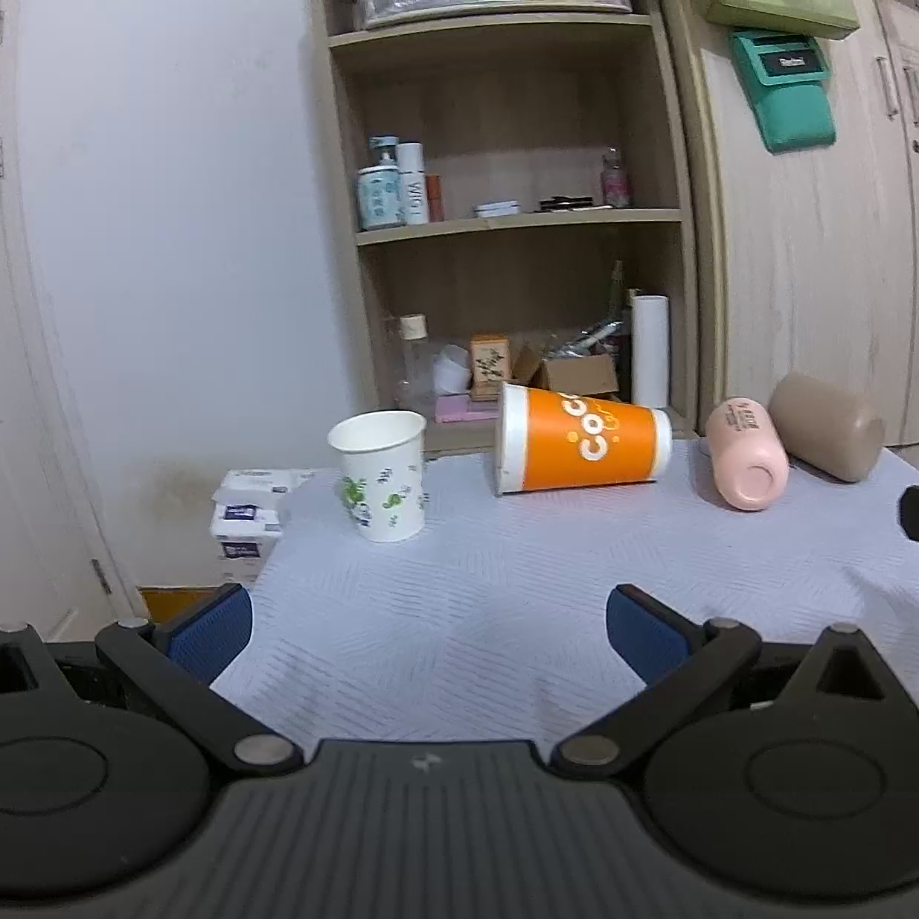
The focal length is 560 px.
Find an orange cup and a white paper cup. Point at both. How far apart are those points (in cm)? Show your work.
Orange cup: pixel (550, 438), depth ≈ 40.4 cm
White paper cup: pixel (397, 495), depth ≈ 38.4 cm
Offset in the image plane ≈ 11.8 cm
Depth offset = 40.4 − 38.4 = 2.0 cm
Total distance = √(offset in the image plane² + depth offset²) = √(11.8² + 2.0²) = 12.0 cm
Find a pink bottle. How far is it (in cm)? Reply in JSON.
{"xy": [748, 455], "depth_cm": 35.0}
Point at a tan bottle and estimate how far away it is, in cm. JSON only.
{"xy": [831, 428], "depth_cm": 37.1}
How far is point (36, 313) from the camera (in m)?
1.056
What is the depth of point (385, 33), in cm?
58.8
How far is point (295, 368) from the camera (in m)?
1.140
